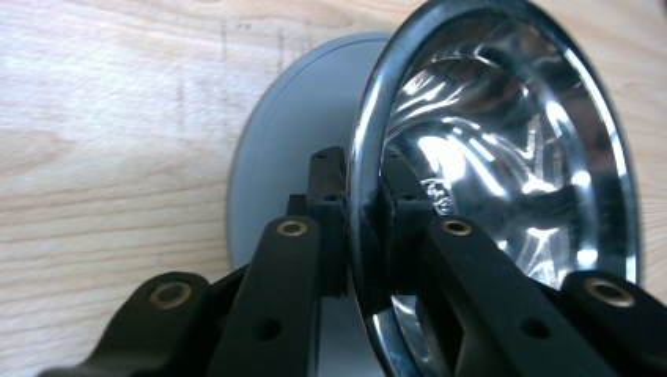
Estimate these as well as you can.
Q: How far apart are the spot at (63, 343) and the spot at (298, 170) in real space, point to point?
1) 8 cm
2) 5 cm
A: 1
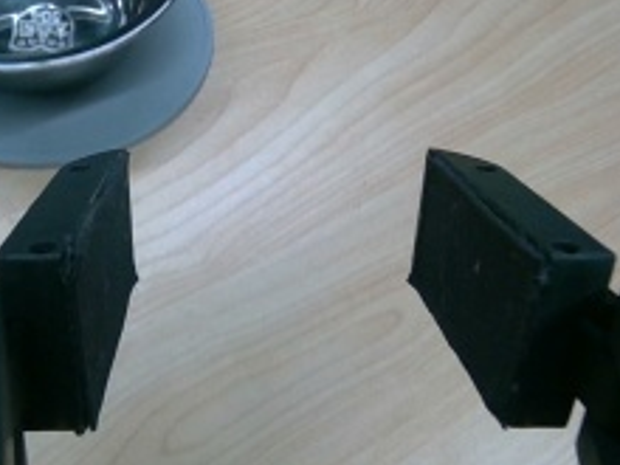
Q: How far apart are the spot at (46, 393) and the spot at (615, 69) in real space, point to point?
1) 21 cm
2) 35 cm
A: 2
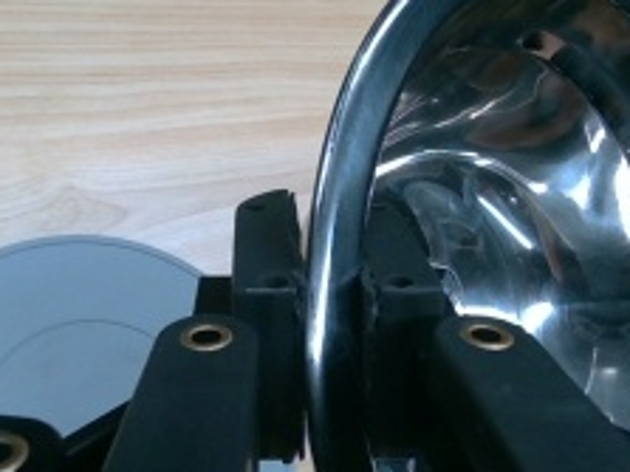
Q: How far apart are the spot at (363, 182) and the spot at (614, 329) in real space, point to point?
1) 46 cm
2) 12 cm
3) 24 cm
A: 2
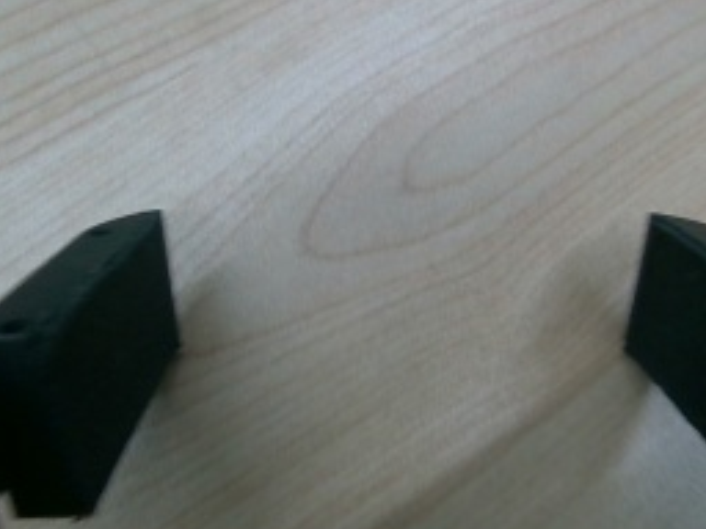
Q: How far apart are the spot at (122, 444) and the spot at (266, 398) in real space, point to point? Report lengths in centimetres. Roughly is fine.
A: 3 cm
